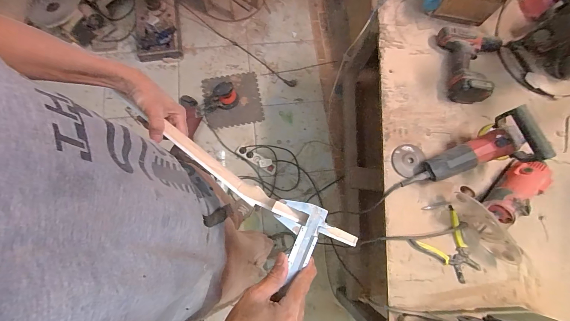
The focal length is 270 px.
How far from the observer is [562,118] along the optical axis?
736mm

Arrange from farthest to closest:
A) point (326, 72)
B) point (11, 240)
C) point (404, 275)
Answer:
point (326, 72) > point (404, 275) > point (11, 240)

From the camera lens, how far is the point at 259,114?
4.742ft

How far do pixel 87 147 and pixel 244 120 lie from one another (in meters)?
1.22

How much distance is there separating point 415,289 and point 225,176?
0.52m

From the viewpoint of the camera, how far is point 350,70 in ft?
4.58

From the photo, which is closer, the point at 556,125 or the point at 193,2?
the point at 556,125

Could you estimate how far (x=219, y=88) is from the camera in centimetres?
132.9

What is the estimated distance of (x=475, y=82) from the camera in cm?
67.6

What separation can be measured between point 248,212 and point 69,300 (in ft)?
3.76

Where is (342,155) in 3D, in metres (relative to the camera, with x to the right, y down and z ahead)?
(0.302, -0.028, 1.391)

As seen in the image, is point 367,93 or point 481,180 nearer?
point 481,180

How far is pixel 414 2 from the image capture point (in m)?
0.80

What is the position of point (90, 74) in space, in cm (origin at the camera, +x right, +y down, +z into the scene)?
(-30.6, -13.5, 41.7)

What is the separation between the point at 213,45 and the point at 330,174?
3.261 feet

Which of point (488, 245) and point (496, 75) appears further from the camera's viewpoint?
point (496, 75)

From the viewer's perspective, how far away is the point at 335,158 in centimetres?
139.0

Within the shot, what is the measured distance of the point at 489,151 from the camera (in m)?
0.61

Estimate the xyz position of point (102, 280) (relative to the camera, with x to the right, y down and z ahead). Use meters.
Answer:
(-0.136, 0.089, 0.197)

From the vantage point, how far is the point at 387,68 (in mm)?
750

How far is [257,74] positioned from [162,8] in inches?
26.14

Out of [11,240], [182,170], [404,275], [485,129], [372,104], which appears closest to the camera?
[11,240]

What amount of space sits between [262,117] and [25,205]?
1304 mm
